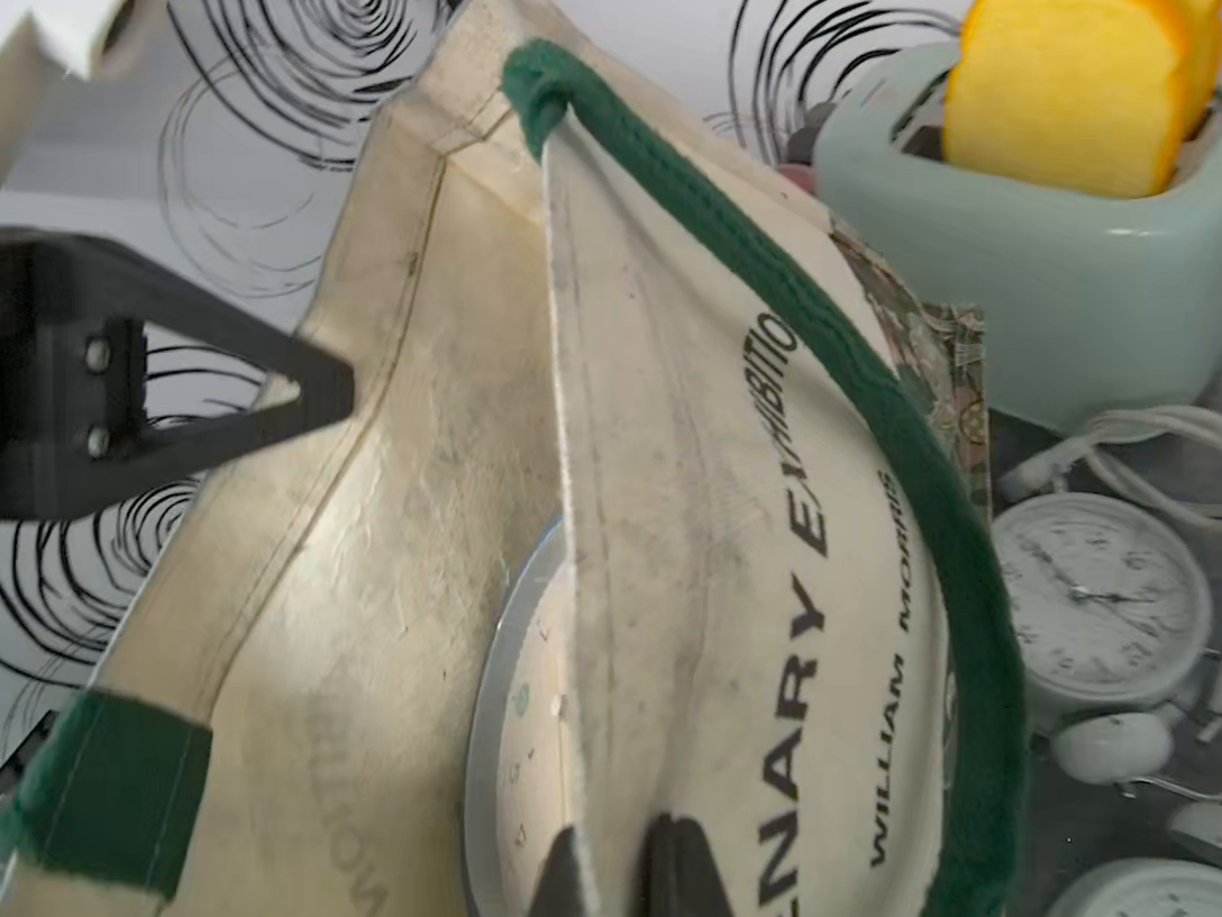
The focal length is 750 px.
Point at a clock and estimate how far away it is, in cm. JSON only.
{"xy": [1105, 581], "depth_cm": 37.8}
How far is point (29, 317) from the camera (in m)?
0.18
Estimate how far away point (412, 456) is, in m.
0.28
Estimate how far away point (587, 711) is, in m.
0.08
